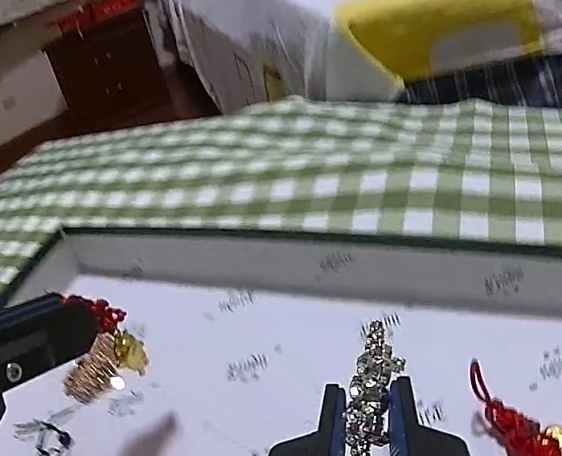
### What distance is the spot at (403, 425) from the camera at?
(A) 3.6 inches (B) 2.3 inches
A

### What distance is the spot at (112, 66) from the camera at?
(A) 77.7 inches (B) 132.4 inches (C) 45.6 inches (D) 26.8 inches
A

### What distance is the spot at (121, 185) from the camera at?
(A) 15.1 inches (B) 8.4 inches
A

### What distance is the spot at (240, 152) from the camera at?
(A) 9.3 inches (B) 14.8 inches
B

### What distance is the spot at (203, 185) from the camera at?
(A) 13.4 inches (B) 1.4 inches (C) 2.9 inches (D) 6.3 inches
A

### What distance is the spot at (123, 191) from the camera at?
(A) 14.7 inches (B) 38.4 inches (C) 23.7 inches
A

